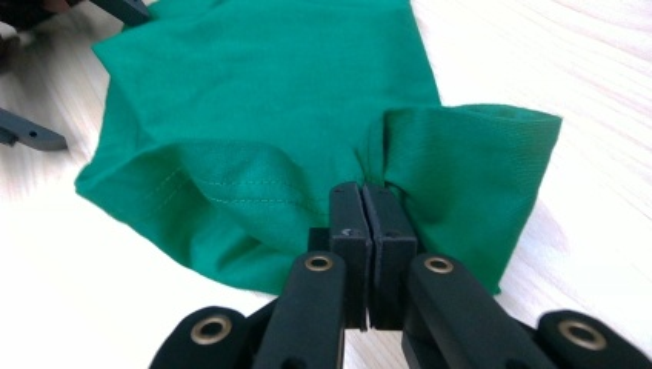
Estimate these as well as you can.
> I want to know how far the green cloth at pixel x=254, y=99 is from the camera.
0.190 meters
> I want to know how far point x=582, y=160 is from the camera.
0.149 meters
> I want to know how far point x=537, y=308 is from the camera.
0.127 meters
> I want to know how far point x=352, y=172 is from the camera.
0.158 meters
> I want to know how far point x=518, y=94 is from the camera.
0.169 meters
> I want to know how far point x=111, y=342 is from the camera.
0.143 meters
